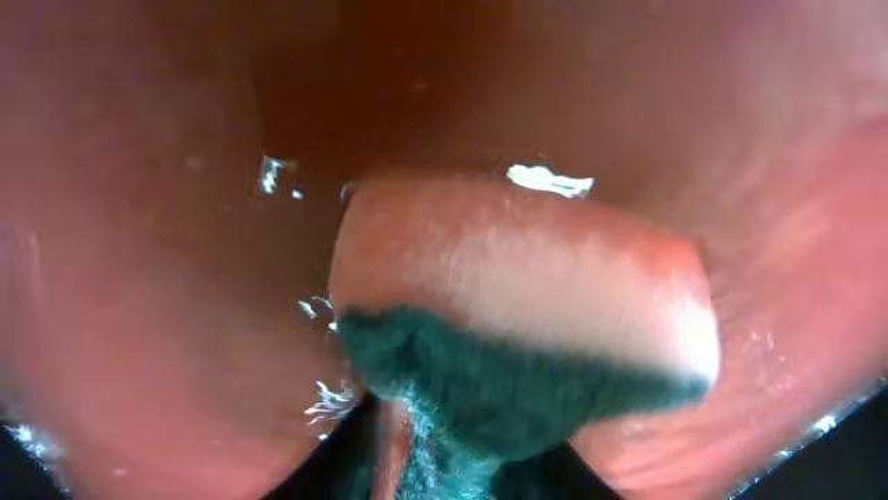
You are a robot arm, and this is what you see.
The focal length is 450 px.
How far is the sponge at (527, 320) displaced sideways from the gripper fingers in millimeters? No need to be exact.

Approximately 13 millimetres to the right.

What's the range from the camera to the sponge at (527, 320) in millimeters? No need to be exact.

68 millimetres or so.

